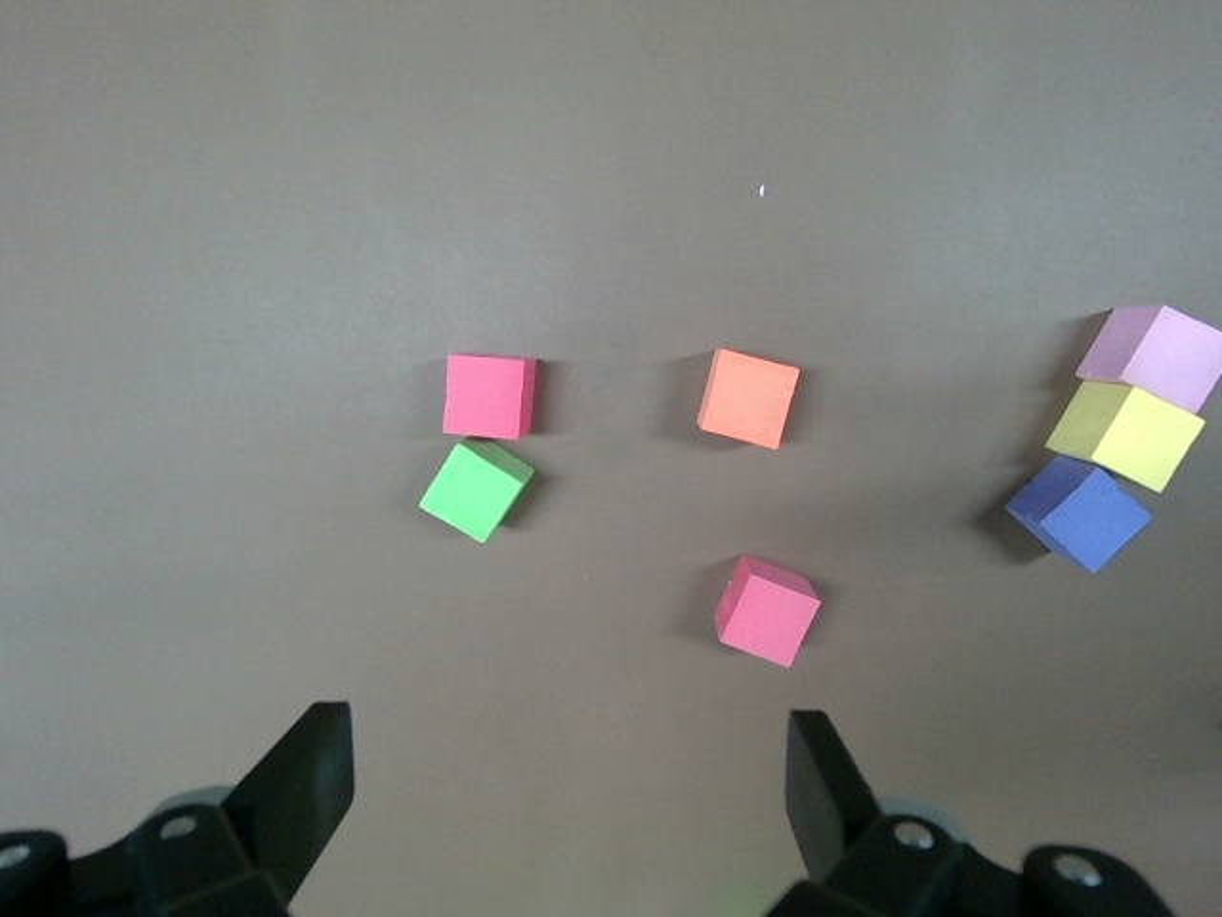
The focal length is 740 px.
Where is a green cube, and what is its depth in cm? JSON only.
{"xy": [474, 490], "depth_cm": 57.5}
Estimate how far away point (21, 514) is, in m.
0.663
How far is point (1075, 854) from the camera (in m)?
0.098
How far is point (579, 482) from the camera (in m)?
0.630
